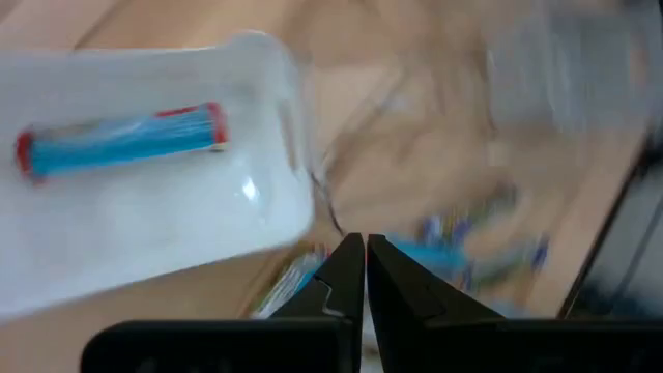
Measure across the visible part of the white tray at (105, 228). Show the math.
Real size ≈ 16.5 cm
Edge pixels: (138, 51), (158, 275)
Apparent size = √((158 − 138)² + (275 − 51)²) = 225 px
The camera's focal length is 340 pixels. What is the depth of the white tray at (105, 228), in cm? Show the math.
Distance from the camera = focal length × real size / apparent size = 340 × 16.5 / 225 = 24.9 cm
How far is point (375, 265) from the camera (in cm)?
8.7
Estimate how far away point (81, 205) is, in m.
0.242
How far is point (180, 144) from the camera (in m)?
0.247
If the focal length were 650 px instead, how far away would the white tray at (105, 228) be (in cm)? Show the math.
Distance from the camera = focal length × real size / apparent size = 650 × 16.5 / 225 = 47.7 cm
